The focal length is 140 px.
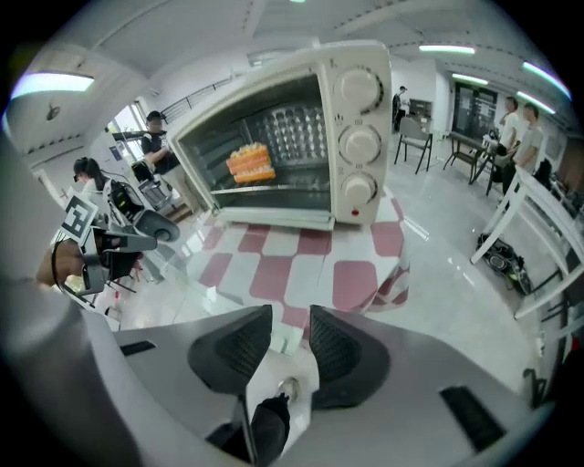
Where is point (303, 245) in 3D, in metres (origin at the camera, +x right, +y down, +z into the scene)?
(0.021, 0.017, 0.262)

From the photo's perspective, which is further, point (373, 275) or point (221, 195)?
point (221, 195)

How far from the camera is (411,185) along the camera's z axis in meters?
1.468

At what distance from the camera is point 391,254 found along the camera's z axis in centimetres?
20.5

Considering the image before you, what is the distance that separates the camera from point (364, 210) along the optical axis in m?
0.212

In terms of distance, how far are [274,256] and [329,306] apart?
133 mm

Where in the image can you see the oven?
(301, 82)

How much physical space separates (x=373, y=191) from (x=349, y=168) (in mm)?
52

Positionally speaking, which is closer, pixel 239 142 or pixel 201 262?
pixel 201 262

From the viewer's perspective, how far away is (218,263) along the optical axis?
11.03 inches

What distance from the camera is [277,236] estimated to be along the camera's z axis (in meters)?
0.292

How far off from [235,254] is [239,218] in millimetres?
89

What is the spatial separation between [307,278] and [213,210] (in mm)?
321

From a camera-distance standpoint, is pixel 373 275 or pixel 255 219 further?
pixel 255 219

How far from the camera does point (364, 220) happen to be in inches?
8.95

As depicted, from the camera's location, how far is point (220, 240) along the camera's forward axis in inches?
12.94

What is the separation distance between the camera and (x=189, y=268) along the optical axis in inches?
11.34

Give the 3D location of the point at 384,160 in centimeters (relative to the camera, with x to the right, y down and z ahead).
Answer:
(12.0, -9.9, 14.5)
